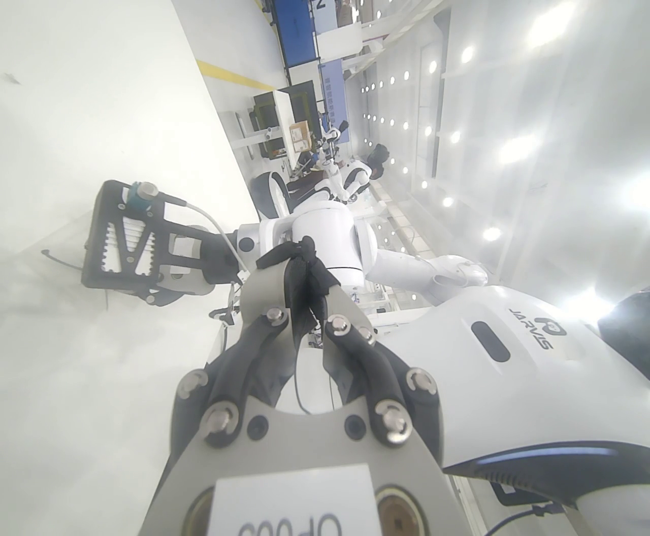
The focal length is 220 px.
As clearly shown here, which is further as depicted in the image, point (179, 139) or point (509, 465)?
point (179, 139)

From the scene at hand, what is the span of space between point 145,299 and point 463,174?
224.71 inches

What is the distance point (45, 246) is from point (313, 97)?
10.700ft

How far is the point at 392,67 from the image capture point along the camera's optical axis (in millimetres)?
5595

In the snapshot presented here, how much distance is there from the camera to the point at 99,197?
14.1 cm

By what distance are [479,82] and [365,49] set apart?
10.102 ft

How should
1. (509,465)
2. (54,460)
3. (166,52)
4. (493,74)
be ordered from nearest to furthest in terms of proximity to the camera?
(54,460) < (509,465) < (166,52) < (493,74)

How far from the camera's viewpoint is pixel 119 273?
13.5 centimetres

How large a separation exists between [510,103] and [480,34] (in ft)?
4.371

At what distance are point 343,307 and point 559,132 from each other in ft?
16.080

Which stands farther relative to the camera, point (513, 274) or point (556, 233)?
point (513, 274)

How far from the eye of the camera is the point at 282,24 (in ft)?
13.320

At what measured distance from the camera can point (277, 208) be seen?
7.694ft

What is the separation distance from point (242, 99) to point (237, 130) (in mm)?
647

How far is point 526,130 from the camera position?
11.334 feet

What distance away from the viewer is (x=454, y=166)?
472.6cm

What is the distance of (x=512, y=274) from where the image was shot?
408.3cm

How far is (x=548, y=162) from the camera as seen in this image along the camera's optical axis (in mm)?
3304

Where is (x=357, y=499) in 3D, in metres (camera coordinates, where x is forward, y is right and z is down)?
(0.048, 0.009, 0.049)

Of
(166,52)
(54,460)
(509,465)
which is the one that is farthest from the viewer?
(166,52)

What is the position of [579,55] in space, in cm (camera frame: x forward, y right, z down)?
(277.9, 328.6, -259.1)

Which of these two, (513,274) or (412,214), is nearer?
(513,274)

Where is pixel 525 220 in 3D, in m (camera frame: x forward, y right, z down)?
(3.726, 3.510, -0.751)
